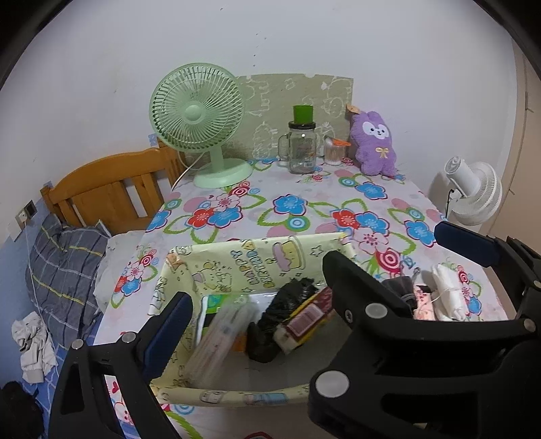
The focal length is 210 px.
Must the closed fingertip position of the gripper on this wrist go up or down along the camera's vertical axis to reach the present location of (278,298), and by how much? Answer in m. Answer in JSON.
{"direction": "down", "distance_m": 0.034}

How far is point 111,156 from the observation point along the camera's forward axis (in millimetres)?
567

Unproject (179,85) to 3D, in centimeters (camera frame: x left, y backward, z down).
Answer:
(19.1, -31.1, -30.9)

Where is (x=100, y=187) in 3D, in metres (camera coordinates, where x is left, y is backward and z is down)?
(0.723, -0.634, -0.204)

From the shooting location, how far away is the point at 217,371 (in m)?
0.15

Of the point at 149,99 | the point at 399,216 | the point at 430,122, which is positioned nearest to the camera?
the point at 399,216

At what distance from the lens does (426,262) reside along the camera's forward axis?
0.29m

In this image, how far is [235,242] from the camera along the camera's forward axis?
0.21 m

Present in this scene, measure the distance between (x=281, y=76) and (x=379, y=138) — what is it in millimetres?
344

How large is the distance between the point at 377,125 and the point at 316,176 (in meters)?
0.27

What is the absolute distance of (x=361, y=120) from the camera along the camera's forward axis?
0.52 metres

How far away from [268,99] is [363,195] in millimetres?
401

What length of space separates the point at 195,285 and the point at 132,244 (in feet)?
1.26

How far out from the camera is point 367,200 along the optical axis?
1.445 feet

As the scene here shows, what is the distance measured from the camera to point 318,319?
159 millimetres

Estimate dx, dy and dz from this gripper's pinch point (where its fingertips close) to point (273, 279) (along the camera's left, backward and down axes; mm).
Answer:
(-1, -113, 17)

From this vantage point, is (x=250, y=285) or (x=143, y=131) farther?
(x=143, y=131)

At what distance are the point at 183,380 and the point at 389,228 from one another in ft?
1.35

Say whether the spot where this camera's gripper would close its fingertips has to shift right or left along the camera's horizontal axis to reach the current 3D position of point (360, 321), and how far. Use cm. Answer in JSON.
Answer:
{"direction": "right", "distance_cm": 2.8}

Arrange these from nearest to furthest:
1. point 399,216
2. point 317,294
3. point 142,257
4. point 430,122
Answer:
point 317,294, point 142,257, point 399,216, point 430,122

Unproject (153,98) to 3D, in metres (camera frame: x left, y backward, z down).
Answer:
(0.258, -0.321, -0.299)

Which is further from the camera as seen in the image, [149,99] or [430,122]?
[430,122]

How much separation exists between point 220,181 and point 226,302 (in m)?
0.39

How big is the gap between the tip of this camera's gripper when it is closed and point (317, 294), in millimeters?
66

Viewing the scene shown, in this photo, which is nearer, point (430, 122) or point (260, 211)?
point (260, 211)

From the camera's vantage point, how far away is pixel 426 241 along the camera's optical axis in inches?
12.98

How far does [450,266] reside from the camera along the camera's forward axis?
0.904ft
